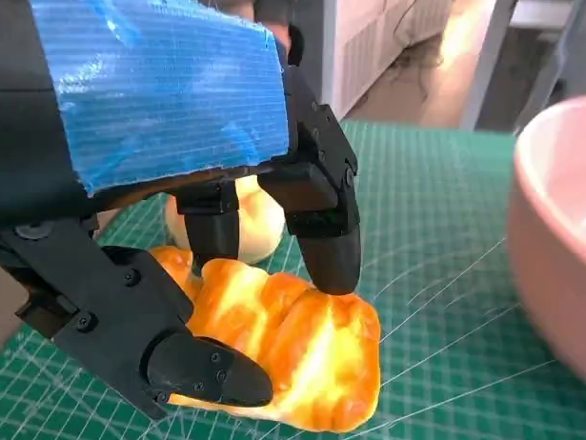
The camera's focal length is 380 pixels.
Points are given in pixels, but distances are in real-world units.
Between the spot at x=387, y=70 and the spot at x=493, y=291, the distance is 256.2cm.
The spot at x=575, y=101 sits deeper in the scene than the spot at x=177, y=410, by 3.3cm.
The spot at x=493, y=291 lies at roughly 22.4cm from the camera.
The distance of the spot at x=483, y=239 from the spot at x=575, y=101 is about 9.8cm.
As the crow flies, the spot at x=177, y=410 to the spot at x=476, y=354 is 15.3cm.
From the lens, the spot at x=476, y=354 is about 19.3cm away.
